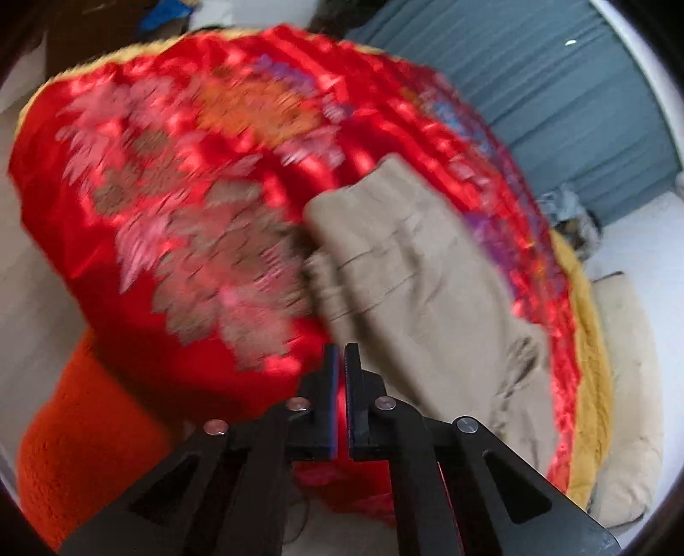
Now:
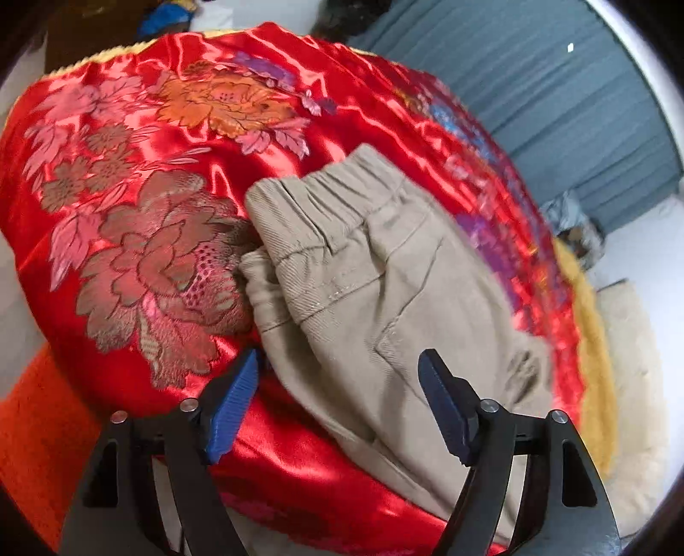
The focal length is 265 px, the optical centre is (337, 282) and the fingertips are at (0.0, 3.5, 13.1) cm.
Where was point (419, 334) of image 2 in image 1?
[441, 320]
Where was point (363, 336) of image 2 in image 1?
[404, 322]
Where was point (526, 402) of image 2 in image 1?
[525, 382]
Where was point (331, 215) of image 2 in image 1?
[373, 224]
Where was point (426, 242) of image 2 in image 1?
[442, 244]
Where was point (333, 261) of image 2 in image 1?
[380, 263]
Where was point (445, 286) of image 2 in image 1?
[458, 280]
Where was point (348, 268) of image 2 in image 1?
[390, 268]
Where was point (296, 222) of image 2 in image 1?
[351, 231]
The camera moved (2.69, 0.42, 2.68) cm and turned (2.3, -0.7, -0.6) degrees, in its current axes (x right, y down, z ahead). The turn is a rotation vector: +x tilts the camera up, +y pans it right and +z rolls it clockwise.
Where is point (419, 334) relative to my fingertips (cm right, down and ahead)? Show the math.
In image 1: (441, 320)
Lens distortion: too large to triangulate
Depth ≈ 13.5 cm
Right of the camera ≈ 4.3 cm
Down from the camera ≈ 2.8 cm
Offset = (right, down, depth) - fingertips = (4.3, 2.8, 13.5) - (0.0, 3.5, 13.1) = (4.3, -0.7, 0.4) cm
Between the fingers? maybe
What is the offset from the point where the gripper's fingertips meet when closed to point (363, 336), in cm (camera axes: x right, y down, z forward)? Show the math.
In image 1: (404, 322)
Lens distortion: small
Corrected for the turn = (404, 322) rotated by (-2.3, 0.7, 0.6) degrees = (407, 334)
Disparity in x = 407 - 363 = 44 px
Pixels from centre = 407 - 337 = 70 px
Depth = (focal length * move right - pixels from centre * move ahead) / disparity = (265 * 2.69 - 70 * 2.68) / 44 = (712.85 - 187.6) / 44 = 525.25 / 44 = 11.9 cm
Right of the camera = (x - centre x) * depth / focal length = (363 - 337) * 11.9 / 265 = 1.2 cm
Down from the camera = (y - centre y) * depth / focal length = (336 - 282) * 11.9 / 265 = 2.4 cm
Offset = (right, down, depth) - fingertips = (1.2, 2.4, 11.9) - (0.0, 3.5, 13.1) = (1.2, -1.1, -1.2) cm
Between the fingers? maybe
